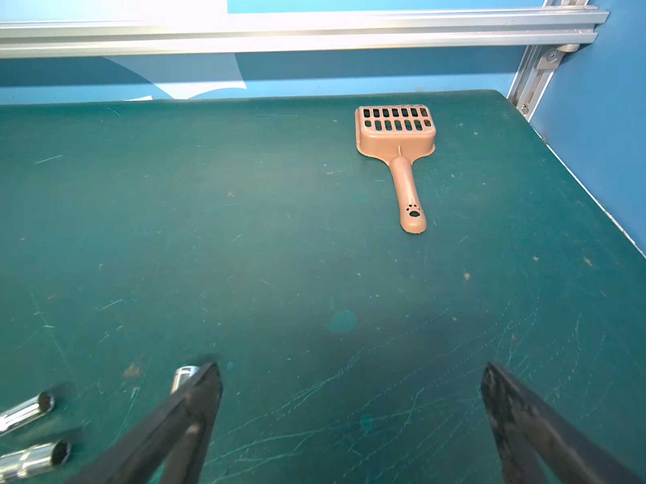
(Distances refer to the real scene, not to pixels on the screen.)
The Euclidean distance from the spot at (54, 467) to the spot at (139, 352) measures 2.2 inches.
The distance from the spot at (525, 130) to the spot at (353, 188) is 10.1 inches.
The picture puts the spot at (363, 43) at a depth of 12.6 inches.
